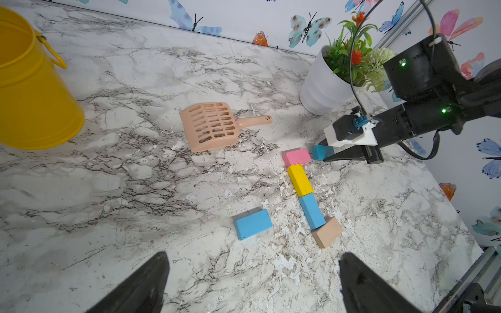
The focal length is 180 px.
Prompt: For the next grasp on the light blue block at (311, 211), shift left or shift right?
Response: Right, I think.

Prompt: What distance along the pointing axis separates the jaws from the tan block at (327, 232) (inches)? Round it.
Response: 7 inches forward.

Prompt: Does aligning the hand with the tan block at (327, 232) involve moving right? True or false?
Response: true

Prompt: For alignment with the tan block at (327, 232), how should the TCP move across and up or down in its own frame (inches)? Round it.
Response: The gripper should go 5 inches right and 7 inches down.

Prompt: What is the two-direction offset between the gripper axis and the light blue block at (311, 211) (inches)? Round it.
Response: It's 4 inches right and 6 inches down.

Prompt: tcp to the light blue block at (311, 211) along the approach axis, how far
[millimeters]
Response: Roughly 187 millimeters ahead of the tips.

